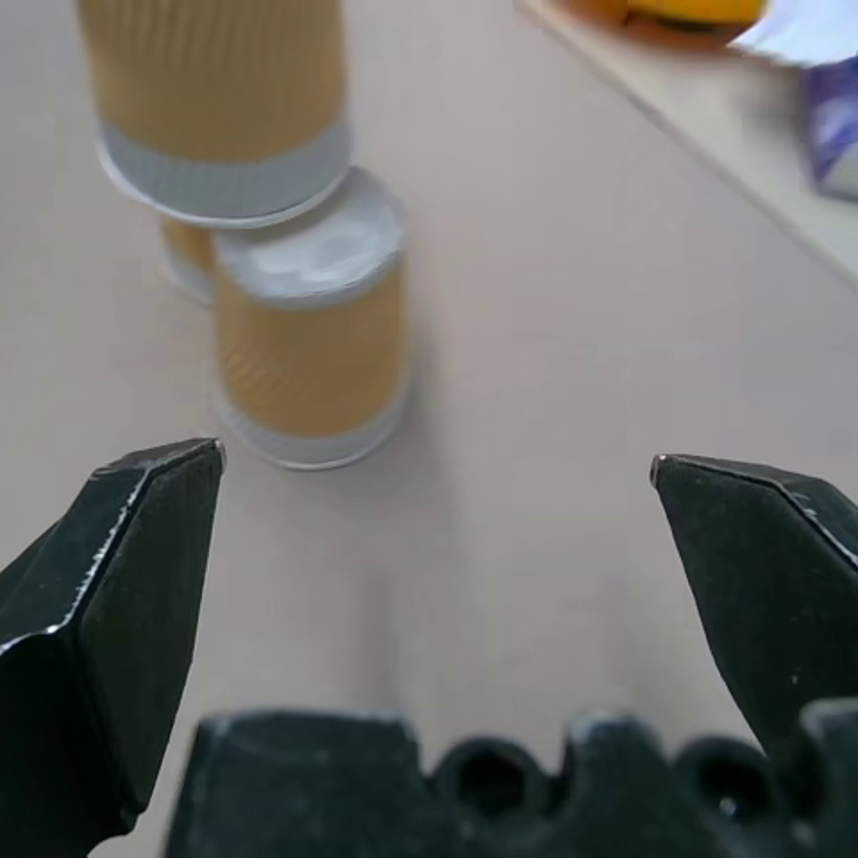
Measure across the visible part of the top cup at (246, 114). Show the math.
Actual size ≈ 6.0 cm
Opposite edges: (99, 114), (345, 114)
Size in pixels = 345 − 99 = 246 px
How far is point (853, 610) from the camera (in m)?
0.06
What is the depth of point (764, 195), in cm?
33.5
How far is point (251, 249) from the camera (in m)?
0.19
